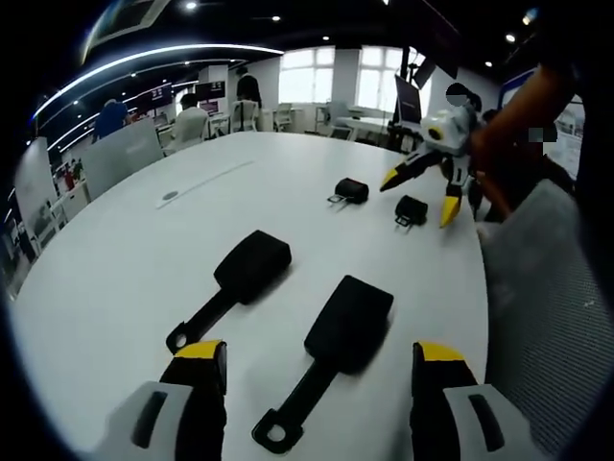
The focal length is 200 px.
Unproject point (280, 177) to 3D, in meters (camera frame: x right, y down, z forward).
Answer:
(-0.081, -0.152, 0.417)

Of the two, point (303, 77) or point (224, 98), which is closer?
point (224, 98)

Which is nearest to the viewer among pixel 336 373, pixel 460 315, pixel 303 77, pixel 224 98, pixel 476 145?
pixel 336 373

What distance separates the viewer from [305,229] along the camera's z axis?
0.906 ft

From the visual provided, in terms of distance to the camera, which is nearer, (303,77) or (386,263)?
(386,263)

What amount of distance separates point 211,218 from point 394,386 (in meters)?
0.325

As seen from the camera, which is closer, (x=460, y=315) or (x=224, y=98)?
(x=460, y=315)

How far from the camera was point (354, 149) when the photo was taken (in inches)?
25.87

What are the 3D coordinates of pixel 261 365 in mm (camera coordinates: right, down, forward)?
(-45, 94, 138)

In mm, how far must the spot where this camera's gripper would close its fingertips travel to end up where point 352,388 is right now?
55

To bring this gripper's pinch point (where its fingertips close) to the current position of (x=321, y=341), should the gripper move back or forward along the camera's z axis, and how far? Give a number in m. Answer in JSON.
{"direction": "forward", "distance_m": 0.020}

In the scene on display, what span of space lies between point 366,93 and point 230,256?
15.212 feet

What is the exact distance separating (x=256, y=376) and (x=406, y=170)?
0.348m

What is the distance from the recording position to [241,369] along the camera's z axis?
0.437 ft

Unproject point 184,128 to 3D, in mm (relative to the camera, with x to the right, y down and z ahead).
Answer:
(-1518, -1358, 1645)

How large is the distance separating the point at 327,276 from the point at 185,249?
19.4 centimetres

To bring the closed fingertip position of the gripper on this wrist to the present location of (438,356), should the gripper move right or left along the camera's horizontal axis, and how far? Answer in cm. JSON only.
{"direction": "right", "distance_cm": 5.8}

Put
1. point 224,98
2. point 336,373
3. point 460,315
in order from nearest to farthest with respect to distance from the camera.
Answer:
point 336,373 < point 460,315 < point 224,98

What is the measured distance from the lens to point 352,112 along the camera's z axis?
142.07 inches

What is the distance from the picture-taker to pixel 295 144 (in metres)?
0.675

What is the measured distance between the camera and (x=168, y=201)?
34.4 centimetres

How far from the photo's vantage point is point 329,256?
23.7 cm

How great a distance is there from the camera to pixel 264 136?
0.825 metres

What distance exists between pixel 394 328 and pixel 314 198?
251 mm

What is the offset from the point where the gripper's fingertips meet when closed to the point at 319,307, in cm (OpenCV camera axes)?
(-0.2, -0.2, 6.9)

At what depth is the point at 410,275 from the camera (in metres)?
0.218

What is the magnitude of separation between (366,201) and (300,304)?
0.235m
